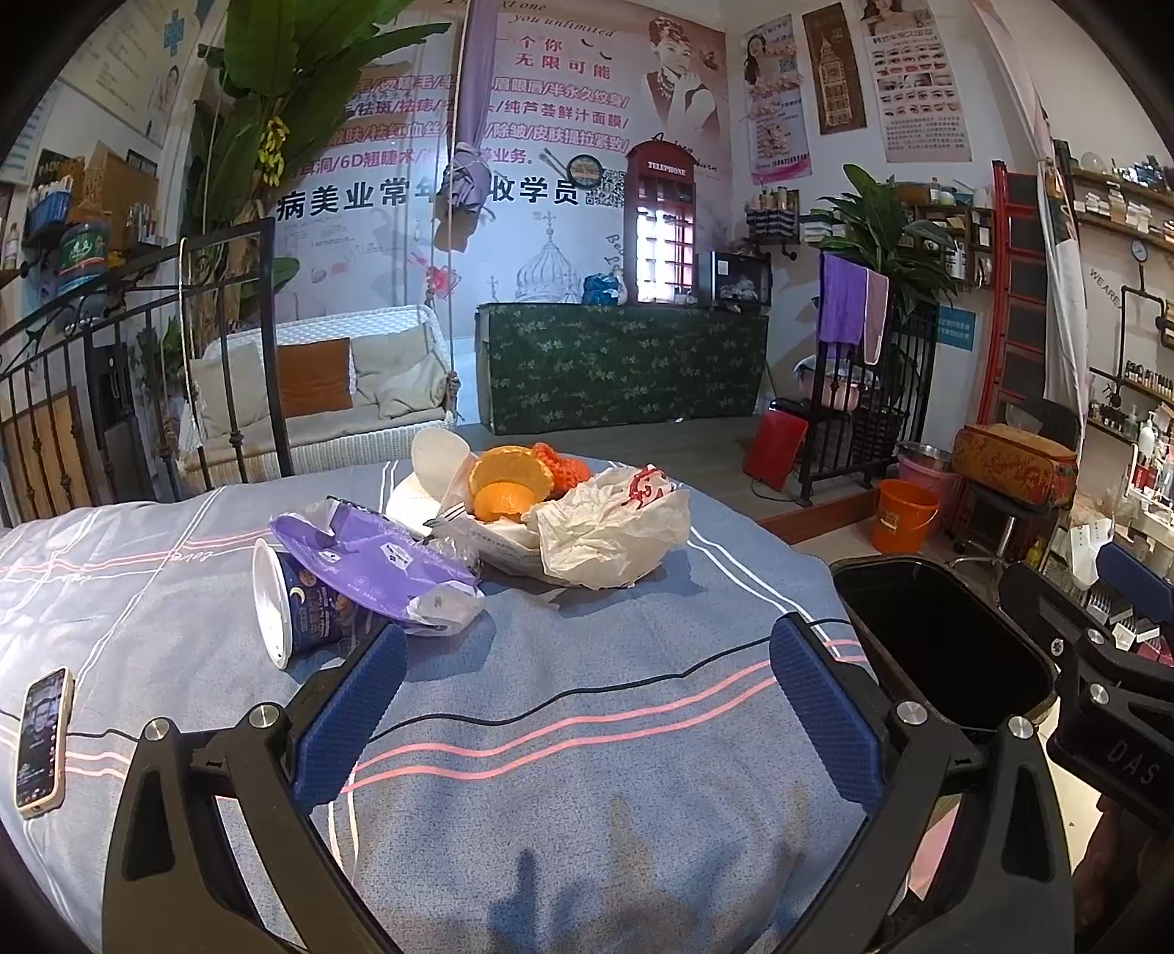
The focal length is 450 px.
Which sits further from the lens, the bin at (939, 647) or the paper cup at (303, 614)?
The bin.
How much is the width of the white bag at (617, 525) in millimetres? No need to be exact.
About 109 mm.
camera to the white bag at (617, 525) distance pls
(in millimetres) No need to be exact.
About 306 mm.
